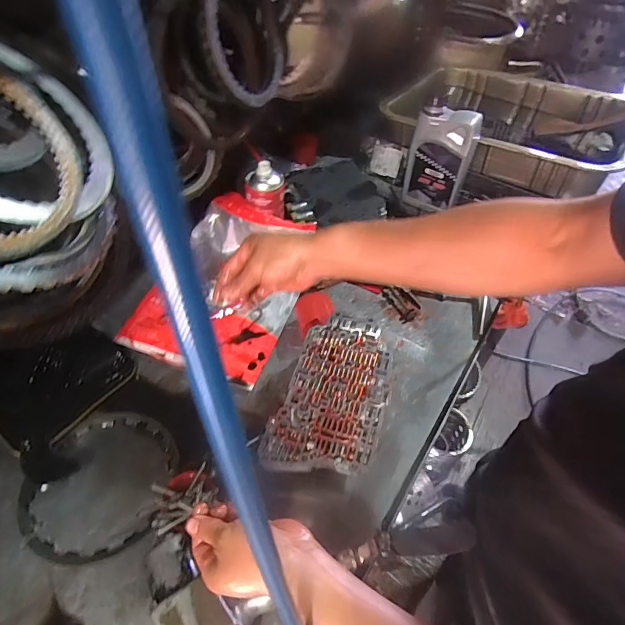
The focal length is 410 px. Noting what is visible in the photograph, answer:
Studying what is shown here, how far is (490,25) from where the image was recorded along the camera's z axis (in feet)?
3.574

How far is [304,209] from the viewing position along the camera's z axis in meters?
0.818

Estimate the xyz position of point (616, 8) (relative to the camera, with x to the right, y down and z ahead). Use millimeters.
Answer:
(783, -784, 1057)

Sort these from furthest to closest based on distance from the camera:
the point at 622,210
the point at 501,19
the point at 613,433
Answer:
1. the point at 501,19
2. the point at 622,210
3. the point at 613,433

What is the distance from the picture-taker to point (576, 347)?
1.543 meters

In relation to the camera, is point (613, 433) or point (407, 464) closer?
point (613, 433)

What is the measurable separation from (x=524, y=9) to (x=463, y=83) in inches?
16.27

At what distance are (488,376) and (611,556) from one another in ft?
4.538

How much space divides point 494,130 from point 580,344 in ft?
3.088

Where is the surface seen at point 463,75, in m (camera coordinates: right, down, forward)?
(0.358, -0.559, 0.969)

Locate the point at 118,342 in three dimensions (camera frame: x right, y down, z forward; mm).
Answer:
(-326, 51, 689)

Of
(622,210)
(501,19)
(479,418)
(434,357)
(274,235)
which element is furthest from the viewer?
(479,418)

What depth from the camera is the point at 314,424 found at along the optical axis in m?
0.528

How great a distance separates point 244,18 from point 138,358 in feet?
1.800

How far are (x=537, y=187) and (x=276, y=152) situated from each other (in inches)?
21.24

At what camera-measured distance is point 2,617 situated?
45.7 cm

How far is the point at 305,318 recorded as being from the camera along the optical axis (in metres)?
0.667

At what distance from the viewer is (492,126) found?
102.7 cm

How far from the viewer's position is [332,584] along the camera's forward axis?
0.332 m

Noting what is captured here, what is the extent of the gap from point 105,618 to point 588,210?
0.635 metres

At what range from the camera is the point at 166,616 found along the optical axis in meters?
0.401

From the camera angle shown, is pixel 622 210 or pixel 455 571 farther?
pixel 455 571

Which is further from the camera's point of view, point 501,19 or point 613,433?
point 501,19
